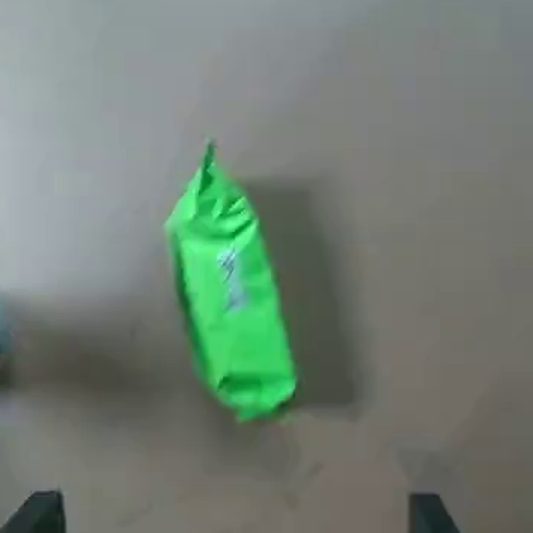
In the left-right direction, how far is the snack located at x=229, y=294 from the fingers? Tell me briefly.
1.0 centimetres left or so.

Project the fingertip-to-snack located at x=229, y=294 vector onto the approach axis: how long is it? Tell me briefly.
Approximately 9.6 centimetres.

In the robot's wrist image, does the tool tip move up or down to aim at the snack located at x=229, y=294? Answer in a sentence.
It's up.

